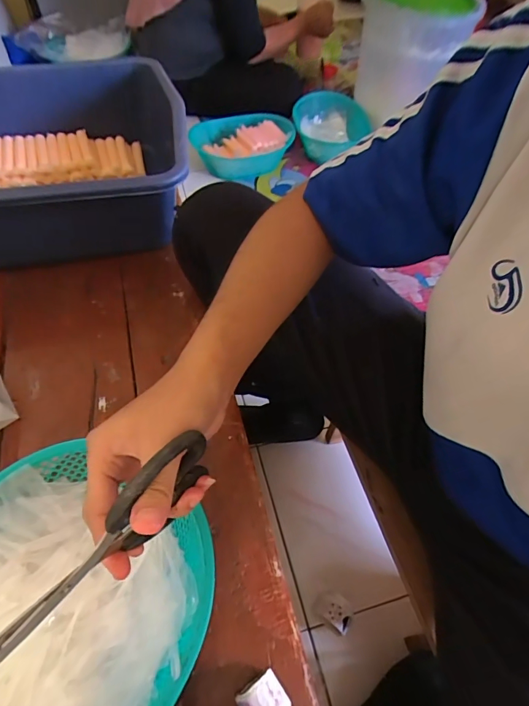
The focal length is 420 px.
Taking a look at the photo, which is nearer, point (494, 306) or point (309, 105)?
point (494, 306)

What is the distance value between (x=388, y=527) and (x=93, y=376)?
0.459m

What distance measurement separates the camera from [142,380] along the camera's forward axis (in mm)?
531

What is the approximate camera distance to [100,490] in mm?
260

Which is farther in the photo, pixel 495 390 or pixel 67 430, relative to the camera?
pixel 67 430

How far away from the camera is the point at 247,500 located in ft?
1.485

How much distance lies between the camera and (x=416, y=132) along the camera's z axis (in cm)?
30.2

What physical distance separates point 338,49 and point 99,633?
7.902 ft

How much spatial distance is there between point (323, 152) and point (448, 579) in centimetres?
128.2

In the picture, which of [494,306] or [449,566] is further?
[449,566]

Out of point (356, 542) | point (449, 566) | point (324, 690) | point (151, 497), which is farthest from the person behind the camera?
point (356, 542)

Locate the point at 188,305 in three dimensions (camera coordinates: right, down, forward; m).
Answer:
(-0.111, -0.069, 0.606)

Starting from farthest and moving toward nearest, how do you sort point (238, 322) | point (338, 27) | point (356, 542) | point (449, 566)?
point (338, 27) > point (356, 542) > point (449, 566) > point (238, 322)

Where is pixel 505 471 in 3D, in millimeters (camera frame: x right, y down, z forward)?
(187, 92, 324)

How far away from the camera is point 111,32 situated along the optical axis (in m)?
1.788

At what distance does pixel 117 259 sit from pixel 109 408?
257mm

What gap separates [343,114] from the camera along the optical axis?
1.464 metres

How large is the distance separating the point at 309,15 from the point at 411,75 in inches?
20.45

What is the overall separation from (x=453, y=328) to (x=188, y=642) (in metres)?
0.308

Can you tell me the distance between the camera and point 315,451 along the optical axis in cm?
79.9

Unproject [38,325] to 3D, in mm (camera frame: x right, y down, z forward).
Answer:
(-312, -38, 577)

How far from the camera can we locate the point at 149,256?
0.661 meters

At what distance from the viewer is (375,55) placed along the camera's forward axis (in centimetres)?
132.6
